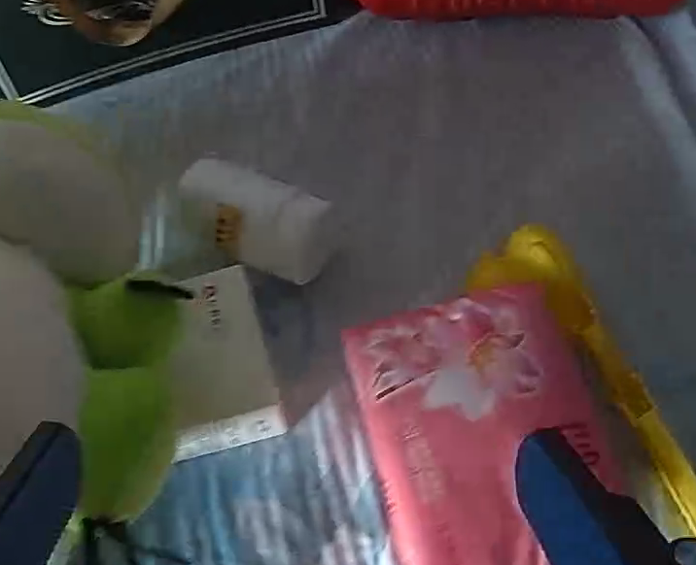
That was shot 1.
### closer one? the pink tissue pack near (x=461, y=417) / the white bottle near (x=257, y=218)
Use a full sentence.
Comparing how far the pink tissue pack near (x=461, y=417) and the white bottle near (x=257, y=218) are from the camera, the nearer is the pink tissue pack.

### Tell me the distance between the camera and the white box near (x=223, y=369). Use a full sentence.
The range from the camera to the white box near (x=223, y=369) is 21.6 centimeters.

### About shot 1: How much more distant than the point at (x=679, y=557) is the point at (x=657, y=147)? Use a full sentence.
The additional distance from the camera to the point at (x=657, y=147), beyond the point at (x=679, y=557), is 23.3 centimeters.

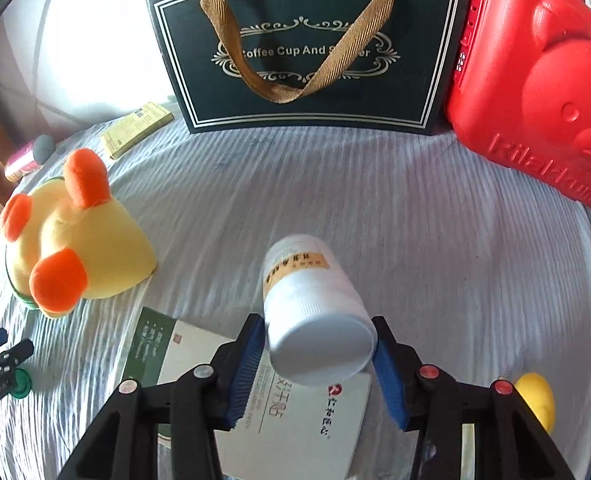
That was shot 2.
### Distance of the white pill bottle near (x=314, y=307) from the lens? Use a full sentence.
The photo places the white pill bottle near (x=314, y=307) at a depth of 9.0 centimeters.

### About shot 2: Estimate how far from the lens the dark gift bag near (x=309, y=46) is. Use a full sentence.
The dark gift bag near (x=309, y=46) sits 17.8 centimeters from the camera.

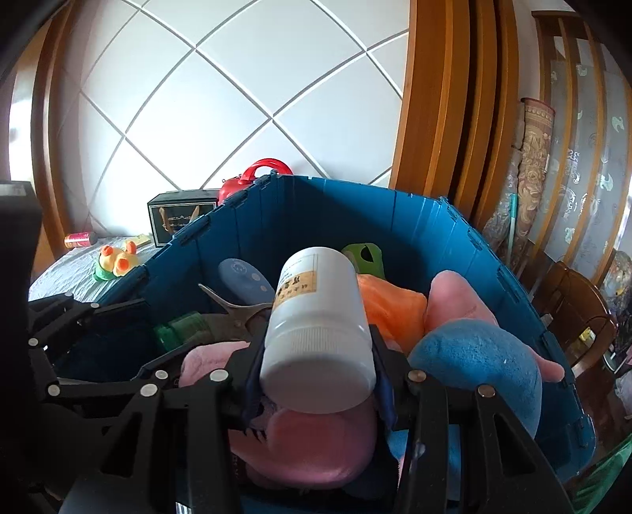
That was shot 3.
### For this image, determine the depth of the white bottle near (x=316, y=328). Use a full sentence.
In this image, the depth of the white bottle near (x=316, y=328) is roughly 8.1 centimeters.

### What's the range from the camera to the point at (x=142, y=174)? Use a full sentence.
The camera is separated from the point at (x=142, y=174) by 70.5 centimeters.

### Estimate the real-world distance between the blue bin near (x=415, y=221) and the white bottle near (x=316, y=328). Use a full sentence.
The blue bin near (x=415, y=221) and the white bottle near (x=316, y=328) sit about 51.0 centimeters from each other.

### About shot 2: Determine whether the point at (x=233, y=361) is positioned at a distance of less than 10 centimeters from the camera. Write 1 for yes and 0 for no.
1

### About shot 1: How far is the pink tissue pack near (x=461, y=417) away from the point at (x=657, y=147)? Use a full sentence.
The straight-line distance between the pink tissue pack near (x=461, y=417) and the point at (x=657, y=147) is 22.6 centimeters.

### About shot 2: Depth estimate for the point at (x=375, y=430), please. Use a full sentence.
In camera coordinates, the point at (x=375, y=430) has a depth of 12.0 centimeters.

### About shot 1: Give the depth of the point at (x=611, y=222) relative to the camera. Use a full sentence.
Relative to the camera, the point at (x=611, y=222) sits at a depth of 27.9 centimeters.

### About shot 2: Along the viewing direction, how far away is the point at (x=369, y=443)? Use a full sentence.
The z-distance from the camera to the point at (x=369, y=443) is 11.6 centimeters.

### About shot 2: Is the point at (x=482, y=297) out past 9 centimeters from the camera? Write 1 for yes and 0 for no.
1

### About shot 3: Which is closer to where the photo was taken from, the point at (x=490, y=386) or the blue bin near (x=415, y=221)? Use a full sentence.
Out of the point at (x=490, y=386) and the blue bin near (x=415, y=221), closest to the camera is the point at (x=490, y=386).

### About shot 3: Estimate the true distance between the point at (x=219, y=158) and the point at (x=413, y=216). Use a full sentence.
The point at (x=219, y=158) and the point at (x=413, y=216) sit about 65.1 centimeters from each other.

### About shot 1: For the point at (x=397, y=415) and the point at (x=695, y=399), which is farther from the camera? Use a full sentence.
Ranking the point at (x=397, y=415) and the point at (x=695, y=399) by depth, the farther comes out as the point at (x=695, y=399).

